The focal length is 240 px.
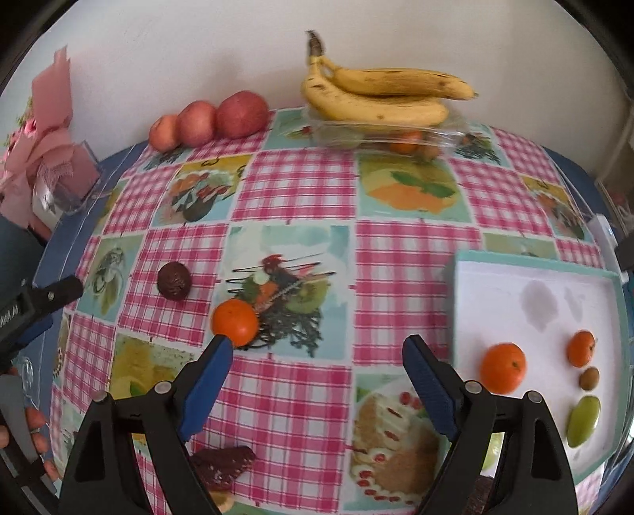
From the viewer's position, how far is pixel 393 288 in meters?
0.191

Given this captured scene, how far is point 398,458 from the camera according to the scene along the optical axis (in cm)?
13.2

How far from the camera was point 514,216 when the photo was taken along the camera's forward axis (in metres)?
0.200

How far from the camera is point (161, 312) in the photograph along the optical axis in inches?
7.99

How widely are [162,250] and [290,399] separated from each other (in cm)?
20.7

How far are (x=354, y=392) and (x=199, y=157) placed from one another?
0.362 meters

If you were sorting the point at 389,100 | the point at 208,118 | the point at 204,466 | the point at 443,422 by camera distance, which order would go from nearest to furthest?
the point at 443,422 → the point at 204,466 → the point at 389,100 → the point at 208,118

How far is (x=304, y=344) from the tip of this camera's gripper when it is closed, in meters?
0.054

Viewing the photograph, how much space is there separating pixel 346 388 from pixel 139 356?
19.7 centimetres

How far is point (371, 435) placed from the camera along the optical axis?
14.3cm

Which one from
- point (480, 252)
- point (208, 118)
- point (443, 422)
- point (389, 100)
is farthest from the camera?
point (208, 118)

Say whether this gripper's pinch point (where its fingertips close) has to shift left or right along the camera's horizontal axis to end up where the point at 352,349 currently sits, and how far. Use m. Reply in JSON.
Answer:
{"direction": "right", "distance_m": 0.026}

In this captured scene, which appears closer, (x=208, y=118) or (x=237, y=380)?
(x=237, y=380)

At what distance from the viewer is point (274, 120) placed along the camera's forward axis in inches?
13.03

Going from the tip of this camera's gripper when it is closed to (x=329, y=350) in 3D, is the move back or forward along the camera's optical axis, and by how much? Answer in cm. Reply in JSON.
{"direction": "forward", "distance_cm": 4.6}

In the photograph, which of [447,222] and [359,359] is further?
[447,222]

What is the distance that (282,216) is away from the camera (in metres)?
0.229

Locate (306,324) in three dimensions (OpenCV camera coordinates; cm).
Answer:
(-0.7, 4.0, 18.6)

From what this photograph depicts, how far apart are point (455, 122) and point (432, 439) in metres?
0.320

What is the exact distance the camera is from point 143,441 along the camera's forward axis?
144 mm

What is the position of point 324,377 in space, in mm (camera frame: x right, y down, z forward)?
(6, 77, 167)

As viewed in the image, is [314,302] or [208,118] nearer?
[314,302]

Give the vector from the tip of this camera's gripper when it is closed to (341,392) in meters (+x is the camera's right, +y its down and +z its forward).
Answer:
(0.017, 0.051, 0.031)

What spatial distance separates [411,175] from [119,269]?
0.368 meters

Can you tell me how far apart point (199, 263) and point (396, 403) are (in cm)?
21.4

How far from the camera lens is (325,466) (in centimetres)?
13.5

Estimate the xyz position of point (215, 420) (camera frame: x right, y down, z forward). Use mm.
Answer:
(-80, 118, 156)
